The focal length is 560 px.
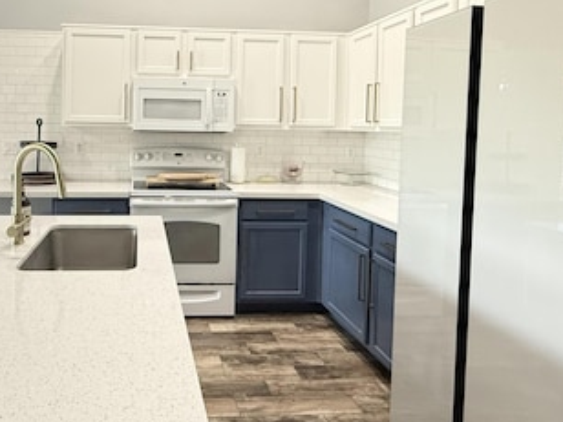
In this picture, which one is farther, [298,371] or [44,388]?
[298,371]

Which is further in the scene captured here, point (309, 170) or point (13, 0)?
point (309, 170)

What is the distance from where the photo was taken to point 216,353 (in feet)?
10.8

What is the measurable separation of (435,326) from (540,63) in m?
0.94

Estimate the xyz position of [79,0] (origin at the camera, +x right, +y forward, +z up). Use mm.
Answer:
(-1524, 3905, 1587)

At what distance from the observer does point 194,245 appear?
12.3 feet

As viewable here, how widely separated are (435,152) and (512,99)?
399 millimetres

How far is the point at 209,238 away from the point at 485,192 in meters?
2.27

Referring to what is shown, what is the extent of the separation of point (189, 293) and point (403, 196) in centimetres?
199

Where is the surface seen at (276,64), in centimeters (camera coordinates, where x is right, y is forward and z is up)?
(-5, 409, 108)

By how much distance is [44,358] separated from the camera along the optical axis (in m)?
0.90

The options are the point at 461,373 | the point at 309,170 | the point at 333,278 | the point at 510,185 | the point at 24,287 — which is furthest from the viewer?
the point at 309,170

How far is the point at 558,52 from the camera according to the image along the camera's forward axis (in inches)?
57.7

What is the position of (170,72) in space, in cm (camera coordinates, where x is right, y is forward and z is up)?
(-79, 386, 99)

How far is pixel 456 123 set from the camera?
6.17 feet

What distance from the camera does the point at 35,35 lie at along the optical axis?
385 cm

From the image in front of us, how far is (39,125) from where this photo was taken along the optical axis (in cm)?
393

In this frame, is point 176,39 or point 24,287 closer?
point 24,287

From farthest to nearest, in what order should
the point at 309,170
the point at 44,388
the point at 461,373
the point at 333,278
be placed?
the point at 309,170 > the point at 333,278 > the point at 461,373 > the point at 44,388

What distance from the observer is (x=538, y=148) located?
155 cm

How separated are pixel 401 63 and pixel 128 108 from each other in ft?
5.98

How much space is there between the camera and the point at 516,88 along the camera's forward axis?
1.62 m

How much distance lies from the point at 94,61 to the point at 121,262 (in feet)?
7.10
